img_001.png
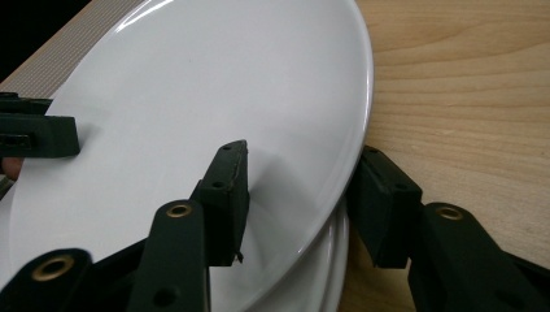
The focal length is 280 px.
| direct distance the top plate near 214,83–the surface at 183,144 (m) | 0.04 |
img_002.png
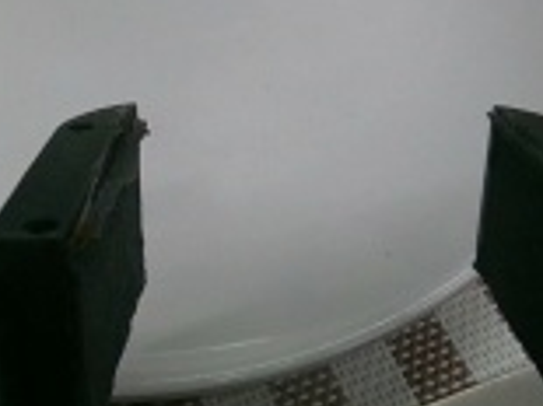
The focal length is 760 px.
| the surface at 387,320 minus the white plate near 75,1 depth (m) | -0.05 |
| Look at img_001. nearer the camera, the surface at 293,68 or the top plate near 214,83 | surface at 293,68 |
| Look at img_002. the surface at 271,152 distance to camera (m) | 0.15 |
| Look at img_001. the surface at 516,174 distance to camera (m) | 0.10 |
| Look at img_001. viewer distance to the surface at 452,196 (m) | 0.10 |
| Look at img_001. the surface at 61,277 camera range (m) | 0.05 |
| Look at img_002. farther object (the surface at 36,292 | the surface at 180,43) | surface at 180,43 |
